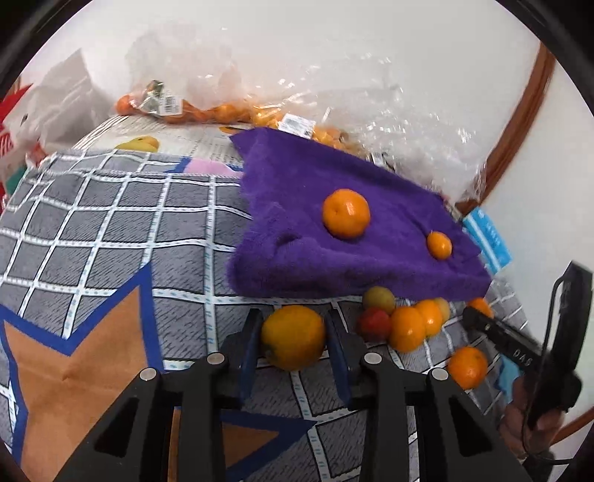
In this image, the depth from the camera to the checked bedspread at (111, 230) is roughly twelve centimetres.
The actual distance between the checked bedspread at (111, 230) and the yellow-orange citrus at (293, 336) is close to fourteen centimetres.
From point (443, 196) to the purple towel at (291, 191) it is forty-three centimetres.
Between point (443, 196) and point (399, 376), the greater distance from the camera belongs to point (443, 196).
